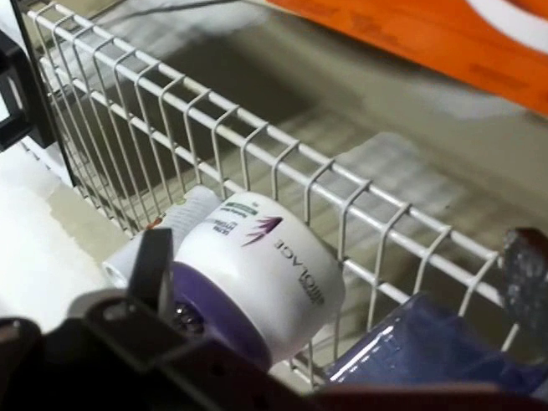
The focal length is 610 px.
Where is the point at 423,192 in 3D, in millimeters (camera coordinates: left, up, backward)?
(-178, 16, -752)

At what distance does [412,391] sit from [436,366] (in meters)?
0.225

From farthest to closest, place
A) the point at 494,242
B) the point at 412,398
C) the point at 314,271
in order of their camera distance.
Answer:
1. the point at 494,242
2. the point at 314,271
3. the point at 412,398

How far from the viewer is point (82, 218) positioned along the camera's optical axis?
0.763m

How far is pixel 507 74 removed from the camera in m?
0.236

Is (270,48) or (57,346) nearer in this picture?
(57,346)

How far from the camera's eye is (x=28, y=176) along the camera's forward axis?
81.0 cm

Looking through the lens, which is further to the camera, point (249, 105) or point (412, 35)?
point (249, 105)

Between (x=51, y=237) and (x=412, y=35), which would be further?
(x=51, y=237)

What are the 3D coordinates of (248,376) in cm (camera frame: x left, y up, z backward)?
(0.4, -2.5, -9.1)

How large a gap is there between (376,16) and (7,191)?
674mm

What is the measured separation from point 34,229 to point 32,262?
0.160ft

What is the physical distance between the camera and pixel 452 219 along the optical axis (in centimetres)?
72.8

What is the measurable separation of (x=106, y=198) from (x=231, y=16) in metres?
0.441

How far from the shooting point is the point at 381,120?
823mm

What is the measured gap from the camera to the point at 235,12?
3.243ft

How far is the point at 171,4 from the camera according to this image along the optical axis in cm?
102.9

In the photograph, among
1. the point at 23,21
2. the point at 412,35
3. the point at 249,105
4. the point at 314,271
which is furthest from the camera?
the point at 249,105

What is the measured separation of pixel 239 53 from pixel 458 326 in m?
0.688

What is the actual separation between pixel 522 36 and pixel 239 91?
28.41 inches

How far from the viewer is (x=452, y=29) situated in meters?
0.234

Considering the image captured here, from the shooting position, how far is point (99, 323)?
4.34 inches

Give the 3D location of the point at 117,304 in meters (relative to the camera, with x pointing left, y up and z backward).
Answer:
(0.030, -0.019, -0.115)
